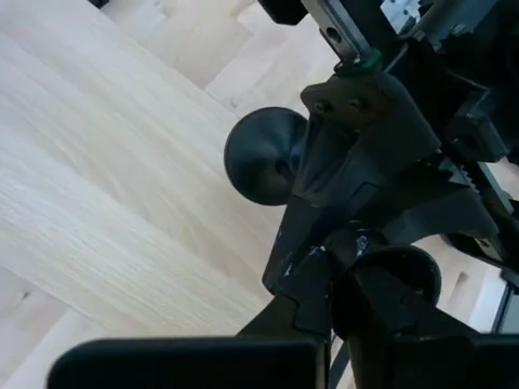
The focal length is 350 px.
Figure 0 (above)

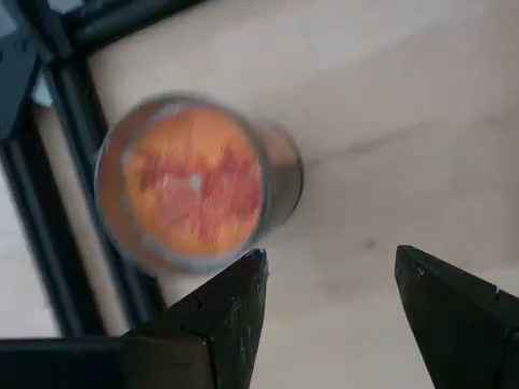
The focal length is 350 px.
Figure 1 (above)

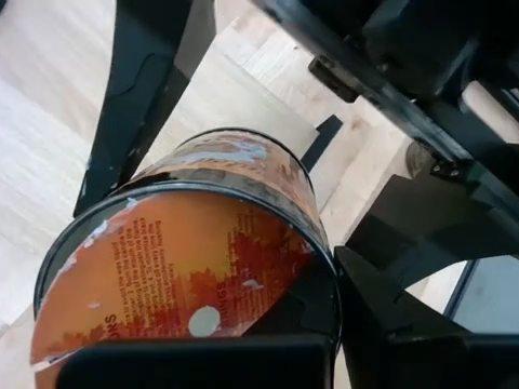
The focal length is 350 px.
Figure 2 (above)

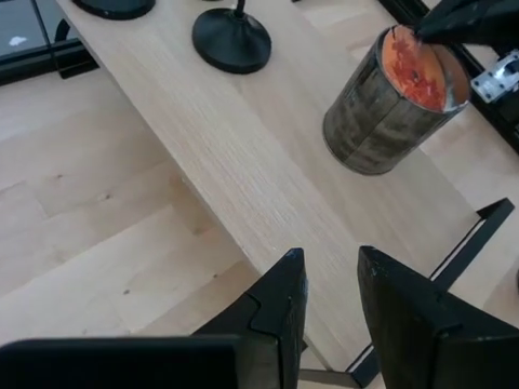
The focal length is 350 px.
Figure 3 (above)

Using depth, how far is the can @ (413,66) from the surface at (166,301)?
~298 mm
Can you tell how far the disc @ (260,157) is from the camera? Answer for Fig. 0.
~166 mm
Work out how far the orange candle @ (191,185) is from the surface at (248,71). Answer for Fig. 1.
~106 mm
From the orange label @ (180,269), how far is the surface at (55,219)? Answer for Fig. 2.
~189 mm
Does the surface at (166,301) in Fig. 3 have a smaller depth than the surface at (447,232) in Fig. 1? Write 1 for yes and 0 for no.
0
